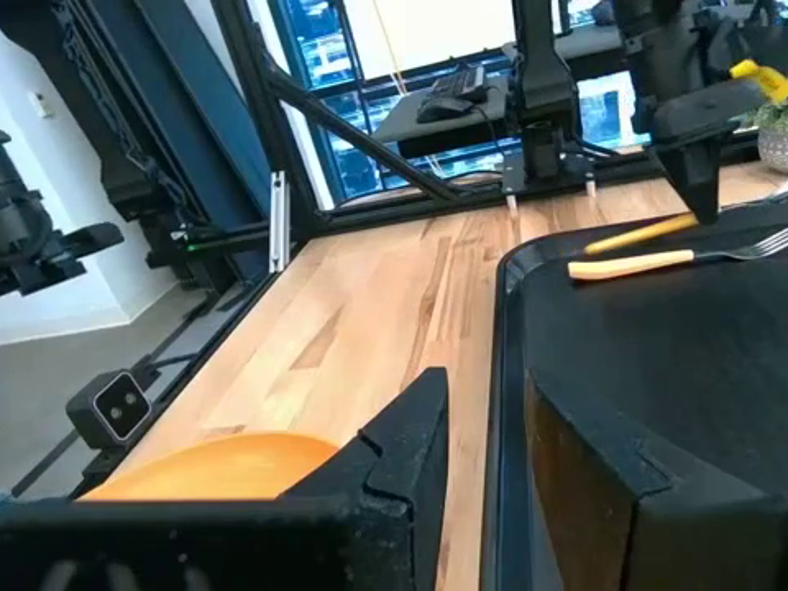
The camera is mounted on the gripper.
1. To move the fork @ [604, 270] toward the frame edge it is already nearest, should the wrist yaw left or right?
left
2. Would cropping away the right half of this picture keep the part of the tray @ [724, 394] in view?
no
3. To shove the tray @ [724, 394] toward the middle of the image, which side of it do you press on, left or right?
right
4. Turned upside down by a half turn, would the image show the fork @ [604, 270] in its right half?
no
